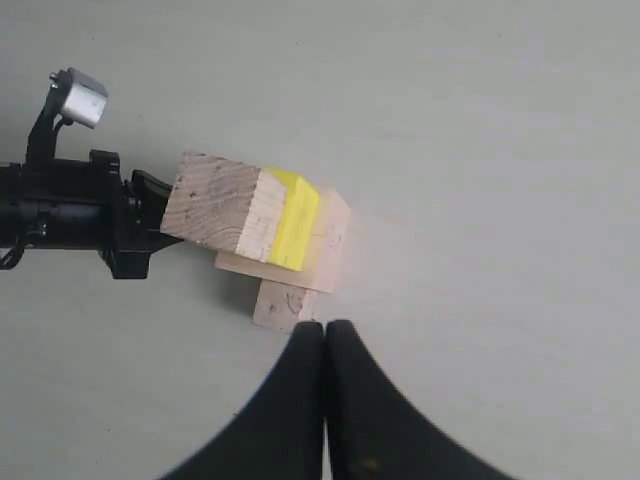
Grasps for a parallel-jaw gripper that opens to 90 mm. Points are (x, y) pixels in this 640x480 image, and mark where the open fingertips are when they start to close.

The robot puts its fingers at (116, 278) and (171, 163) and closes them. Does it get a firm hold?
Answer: No

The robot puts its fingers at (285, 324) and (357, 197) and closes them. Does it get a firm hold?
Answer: No

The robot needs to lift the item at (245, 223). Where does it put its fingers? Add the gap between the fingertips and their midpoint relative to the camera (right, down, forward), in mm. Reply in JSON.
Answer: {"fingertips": [[194, 264], [253, 154]], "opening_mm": 75, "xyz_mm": [-57, -7, 297]}

